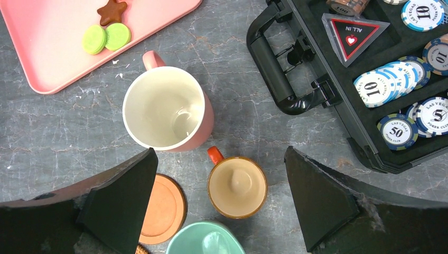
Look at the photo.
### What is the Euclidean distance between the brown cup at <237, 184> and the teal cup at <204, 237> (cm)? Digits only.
7.9

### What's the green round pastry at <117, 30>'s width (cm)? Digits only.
3.8

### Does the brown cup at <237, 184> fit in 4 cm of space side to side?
no

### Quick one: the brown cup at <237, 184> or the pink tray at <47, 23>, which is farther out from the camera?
pink tray

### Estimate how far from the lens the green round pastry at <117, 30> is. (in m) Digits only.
0.341

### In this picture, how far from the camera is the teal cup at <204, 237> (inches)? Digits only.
11.3

